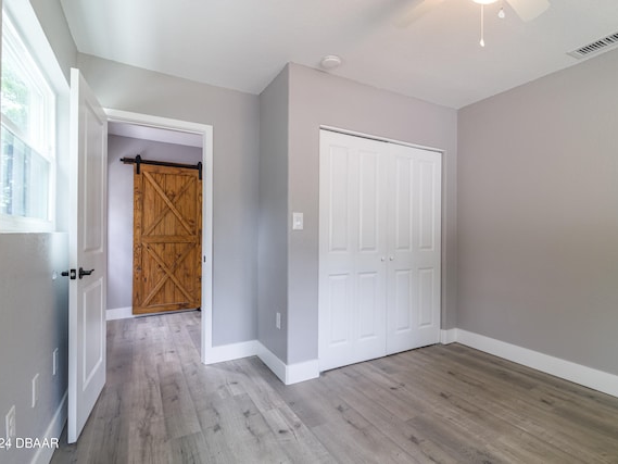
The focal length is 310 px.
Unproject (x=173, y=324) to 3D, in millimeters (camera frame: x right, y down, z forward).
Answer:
(-1816, 1242, 4208)

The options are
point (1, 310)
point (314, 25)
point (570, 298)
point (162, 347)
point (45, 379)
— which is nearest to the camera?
point (1, 310)

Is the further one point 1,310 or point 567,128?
point 567,128

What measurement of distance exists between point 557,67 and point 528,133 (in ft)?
1.78

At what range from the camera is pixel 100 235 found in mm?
2388

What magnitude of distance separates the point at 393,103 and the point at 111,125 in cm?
355

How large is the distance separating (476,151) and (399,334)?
2130 mm

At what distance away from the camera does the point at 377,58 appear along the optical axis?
245cm

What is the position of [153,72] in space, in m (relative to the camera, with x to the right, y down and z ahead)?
(-1.35, -1.40, 2.75)

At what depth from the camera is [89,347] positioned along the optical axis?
6.87 feet

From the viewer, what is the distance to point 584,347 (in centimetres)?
241

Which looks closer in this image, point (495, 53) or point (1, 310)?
point (1, 310)

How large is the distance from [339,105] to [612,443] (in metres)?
3.00

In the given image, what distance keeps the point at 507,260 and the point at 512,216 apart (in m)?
0.43

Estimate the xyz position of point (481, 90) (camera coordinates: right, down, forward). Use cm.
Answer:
(172, -140, 298)

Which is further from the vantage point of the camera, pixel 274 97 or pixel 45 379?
pixel 274 97

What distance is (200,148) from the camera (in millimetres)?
5049

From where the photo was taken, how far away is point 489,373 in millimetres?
2645

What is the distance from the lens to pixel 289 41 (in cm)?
228

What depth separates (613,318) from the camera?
2269mm

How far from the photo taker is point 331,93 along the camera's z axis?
8.95 feet

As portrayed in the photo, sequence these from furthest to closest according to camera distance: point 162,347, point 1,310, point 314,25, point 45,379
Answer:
point 162,347, point 314,25, point 45,379, point 1,310

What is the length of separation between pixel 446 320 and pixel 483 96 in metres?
2.43
